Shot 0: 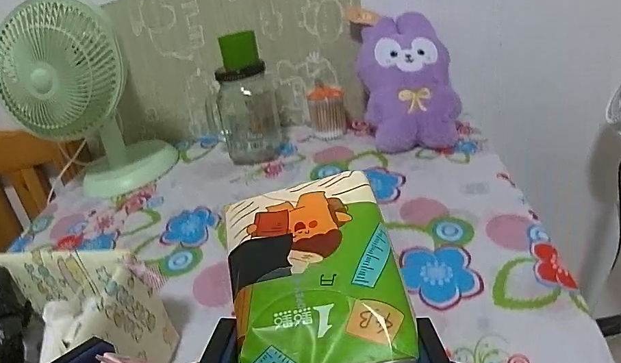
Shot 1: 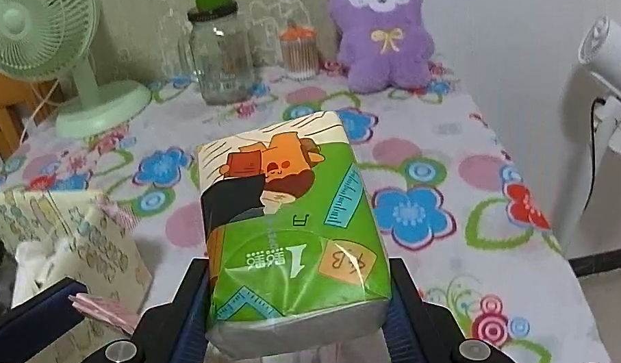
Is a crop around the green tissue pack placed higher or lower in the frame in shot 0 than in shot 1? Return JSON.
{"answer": "lower"}

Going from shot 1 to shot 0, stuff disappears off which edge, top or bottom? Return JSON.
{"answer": "bottom"}

